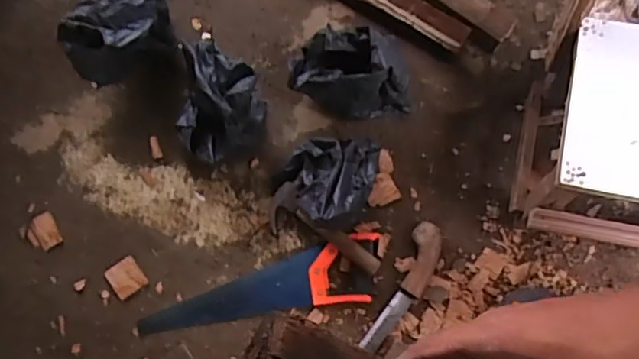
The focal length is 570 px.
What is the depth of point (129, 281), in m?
0.990
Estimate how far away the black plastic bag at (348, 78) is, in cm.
99.0
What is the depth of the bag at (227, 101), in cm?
98.3
